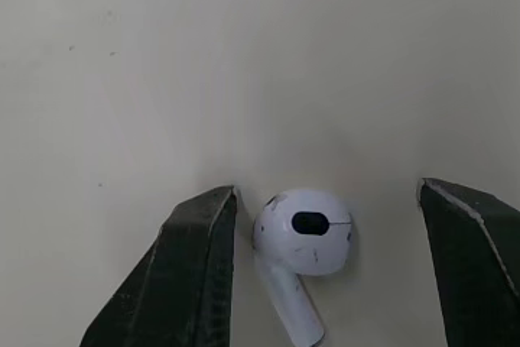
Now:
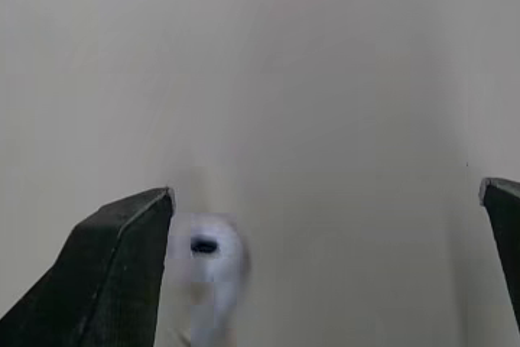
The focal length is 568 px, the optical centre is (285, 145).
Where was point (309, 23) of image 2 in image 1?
out of view
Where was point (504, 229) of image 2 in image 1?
on the gripper
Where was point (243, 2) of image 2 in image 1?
out of view
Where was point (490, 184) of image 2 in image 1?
on the gripper
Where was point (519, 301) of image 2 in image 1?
on the gripper
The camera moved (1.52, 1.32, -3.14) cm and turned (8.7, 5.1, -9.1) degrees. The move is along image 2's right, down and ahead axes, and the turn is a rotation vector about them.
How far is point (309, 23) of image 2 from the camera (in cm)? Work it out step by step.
Same point in image 1: out of view, so can't triangulate
Depth ≈ 13.1 cm
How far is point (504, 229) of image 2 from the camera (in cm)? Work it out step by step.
Same point in image 1: it moves with the camera, so can't triangulate
Depth ≈ 9.5 cm
